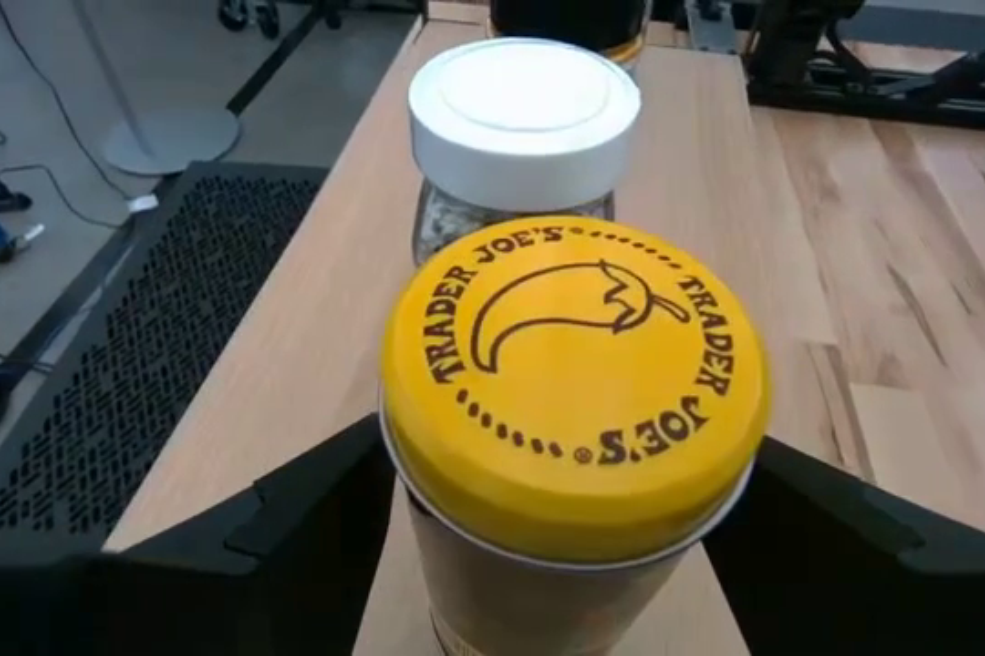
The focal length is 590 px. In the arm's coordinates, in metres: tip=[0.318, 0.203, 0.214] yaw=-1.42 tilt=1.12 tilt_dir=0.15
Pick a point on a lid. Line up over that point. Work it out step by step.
Lid: pixel (579, 390)
Going straight down, the gripper lands at: (546, 437)
Offset right in the image ≈ 0.000 m
Offset up in the image ≈ -0.021 m, after correcting for the viewing angle (in raw pixels, the point is above the landing spot)
Image right, in the arm's axes = (cos(yaw), sin(yaw)) = (cos(-1.42), sin(-1.42)) = (0.150, -0.989)
Image up, in the arm's axes = (-sin(yaw), cos(yaw)) = (0.989, 0.150)
Move = offset right × image right + offset up × image up = 0.000 × (0.150, -0.989) + (-0.021) × (0.989, 0.150) = (-0.021, -0.003) m
Goal = tip + move = (0.318, 0.203) + (-0.021, -0.003) = (0.297, 0.200) m
Distance to move = √((-0.021)² + (-0.003)²) = 0.021 m
Lined up already (within 0.02 m)? 0.021 ≥ 0.02, so no
